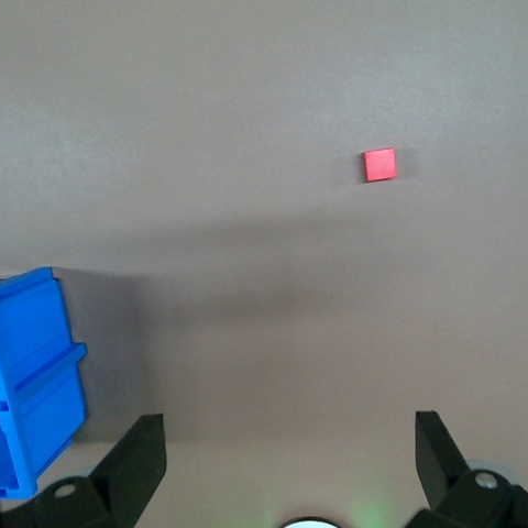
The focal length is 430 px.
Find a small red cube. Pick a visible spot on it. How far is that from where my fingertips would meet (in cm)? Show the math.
Where the fingertips would meet: at (291, 420), depth ≈ 16.4 cm
Small red cube: at (381, 167), depth ≈ 50.4 cm
Ahead = object depth - fingertip depth = 50.4 - 16.4 = 34.0 cm
Right of the fingertips ≈ 8.4 cm
Down from the fingertips ≈ -17.6 cm
Total distance = sqrt(ahead^2 + right^2 + down^2) = sqrt(34.0^2 + 8.4^2 + (-17.6)^2) = 39.2 cm
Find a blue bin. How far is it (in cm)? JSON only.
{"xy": [24, 402], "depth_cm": 49.7}
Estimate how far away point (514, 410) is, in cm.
60.9
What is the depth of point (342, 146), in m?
0.531
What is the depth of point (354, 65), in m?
0.507
